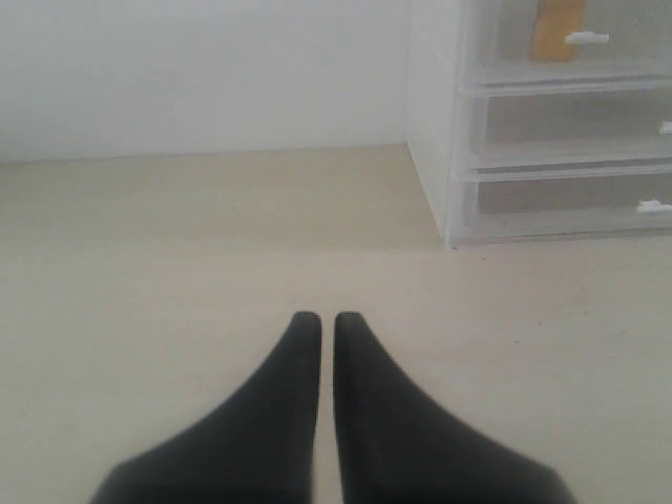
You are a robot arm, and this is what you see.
Q1. Could you work out the distance between the point at (x=324, y=213) and the point at (x=187, y=295) in inches?
A1. 6.8 in

Q2. Please tell me the depth of the point at (x=187, y=295) as seen from the camera. Measure in inches.
A2. 17.5 in

Q3. closer one? the point at (x=659, y=246) / the point at (x=548, y=403)
A3. the point at (x=548, y=403)

Q4. What distance is the point at (x=337, y=480) from the camera at in inches?
A4. 11.3 in

